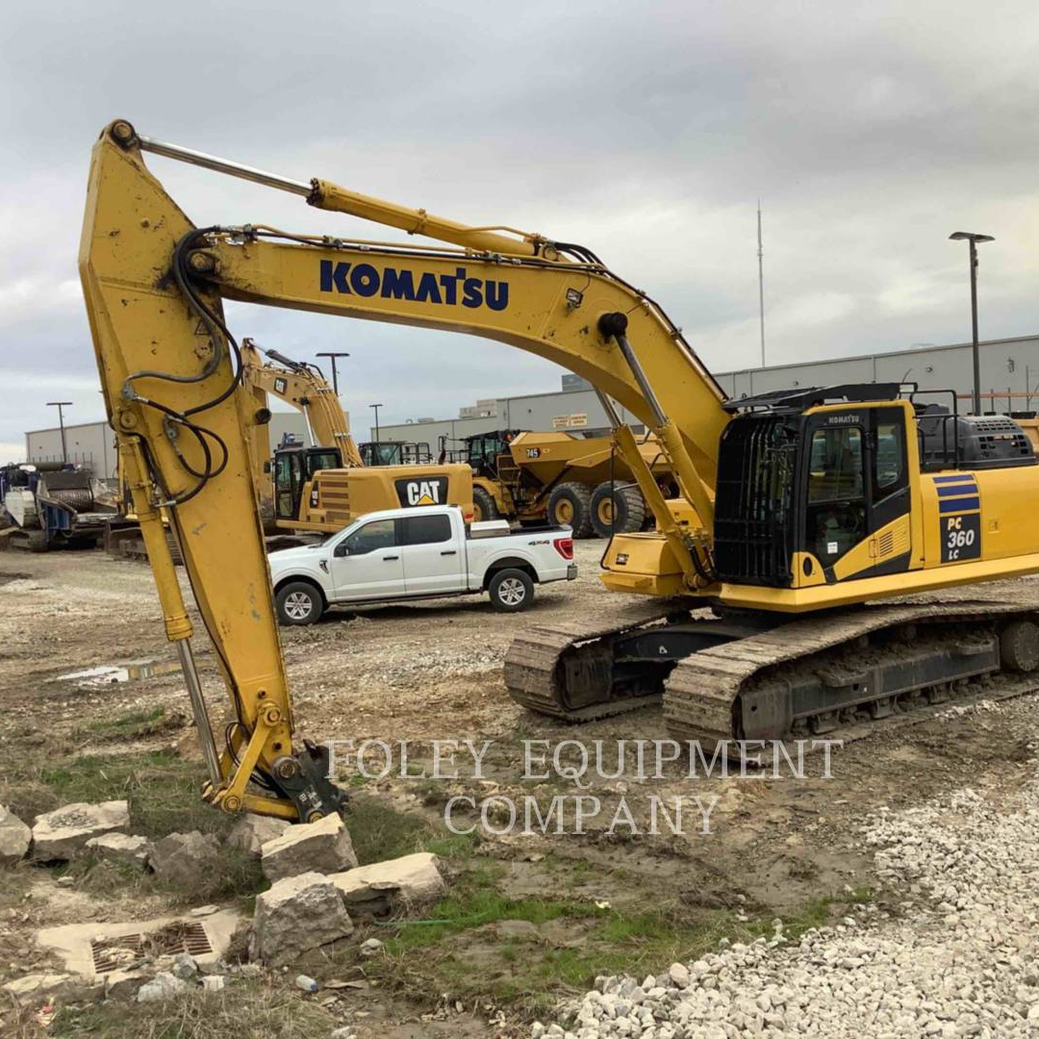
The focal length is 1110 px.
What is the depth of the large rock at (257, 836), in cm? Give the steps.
Opposite edges: (225, 842), (293, 825)
Physical size ≈ 40.0 cm
Size in the image = √((293 - 225)² + (842 - 825)²) = 70 px
Depth = focal length × physical size / size in the image = 1110 × 40.0 / 70 = 634.3 cm
